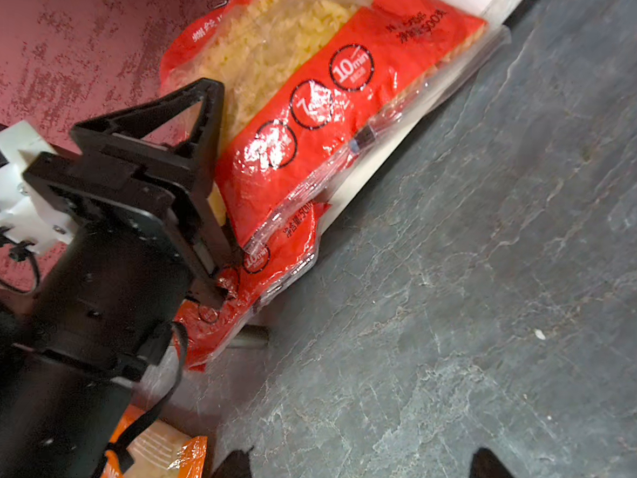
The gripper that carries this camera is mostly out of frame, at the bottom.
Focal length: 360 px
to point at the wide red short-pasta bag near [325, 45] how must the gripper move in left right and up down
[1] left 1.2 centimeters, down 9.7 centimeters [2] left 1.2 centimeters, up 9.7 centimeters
2

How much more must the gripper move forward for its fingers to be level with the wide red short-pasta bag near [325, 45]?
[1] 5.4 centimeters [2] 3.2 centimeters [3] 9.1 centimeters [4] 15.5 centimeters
4

